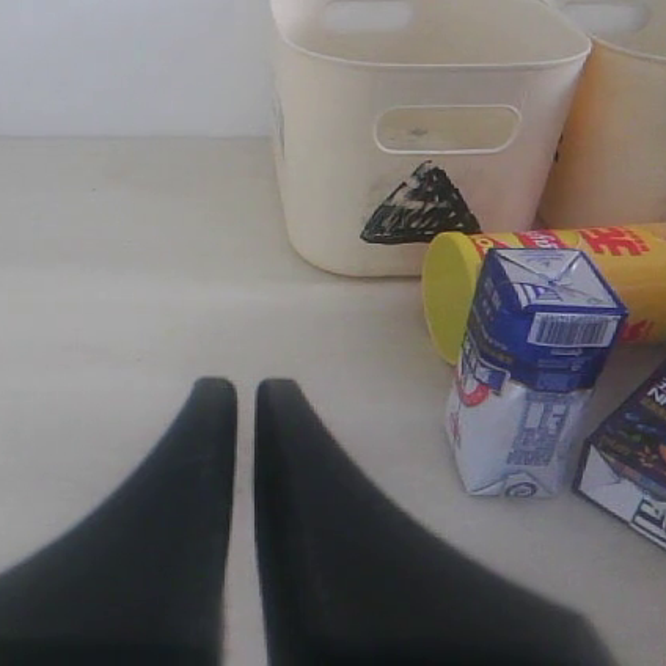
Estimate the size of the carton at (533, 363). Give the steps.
Actual size ~ 11.4 cm
Edge pixels: (497, 495), (565, 250)
Apparent size = sqrt((565 - 497)**2 + (495 - 250)**2) = 254 px
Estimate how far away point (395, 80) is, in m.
0.422
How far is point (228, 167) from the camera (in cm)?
64.0
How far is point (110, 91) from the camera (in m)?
0.667
